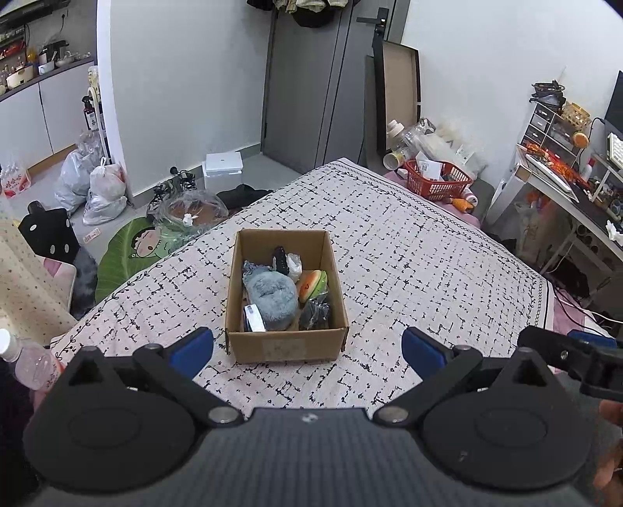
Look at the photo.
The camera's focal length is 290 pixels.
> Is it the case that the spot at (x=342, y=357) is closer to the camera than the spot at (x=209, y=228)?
yes
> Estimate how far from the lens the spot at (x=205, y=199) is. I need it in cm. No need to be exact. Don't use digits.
one hundred eighteen centimetres
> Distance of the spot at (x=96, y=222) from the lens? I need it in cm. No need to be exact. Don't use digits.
one hundred eleven centimetres
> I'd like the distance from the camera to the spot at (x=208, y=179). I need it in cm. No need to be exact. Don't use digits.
one hundred thirty-one centimetres
